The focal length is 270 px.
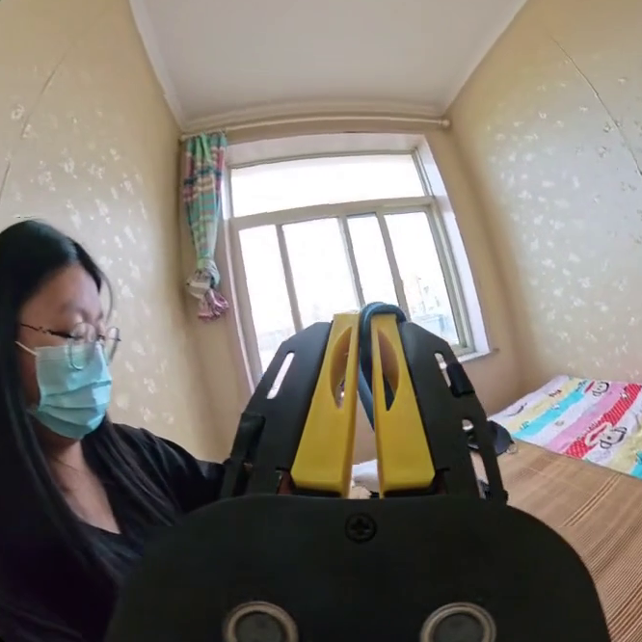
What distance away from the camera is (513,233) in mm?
1830

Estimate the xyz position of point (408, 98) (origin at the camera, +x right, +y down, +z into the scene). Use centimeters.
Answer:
(76.7, -217.7, 201.3)

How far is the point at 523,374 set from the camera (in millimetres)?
1968

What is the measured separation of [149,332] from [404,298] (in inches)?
75.30

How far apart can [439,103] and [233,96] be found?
1.994 meters

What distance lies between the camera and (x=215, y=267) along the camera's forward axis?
6.119 feet

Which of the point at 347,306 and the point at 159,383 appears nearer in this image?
the point at 159,383

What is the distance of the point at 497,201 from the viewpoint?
1.902m

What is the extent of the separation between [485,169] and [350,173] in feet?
4.191

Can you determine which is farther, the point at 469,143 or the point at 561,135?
the point at 469,143

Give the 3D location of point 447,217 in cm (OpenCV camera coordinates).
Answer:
(115.3, -97.1, 221.2)

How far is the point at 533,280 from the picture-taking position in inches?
67.74

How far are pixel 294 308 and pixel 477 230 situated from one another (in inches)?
70.63

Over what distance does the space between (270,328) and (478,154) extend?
8.024 feet

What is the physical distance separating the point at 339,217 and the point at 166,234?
4.647 ft

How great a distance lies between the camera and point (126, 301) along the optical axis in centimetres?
120.5

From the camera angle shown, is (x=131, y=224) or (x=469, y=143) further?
(x=469, y=143)

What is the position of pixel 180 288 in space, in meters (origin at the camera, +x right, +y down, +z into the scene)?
(-1.035, -0.231, 1.860)

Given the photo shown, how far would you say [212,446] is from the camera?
1.810 m

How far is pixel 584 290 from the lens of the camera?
4.157ft

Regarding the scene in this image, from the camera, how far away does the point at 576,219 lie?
3.975 ft
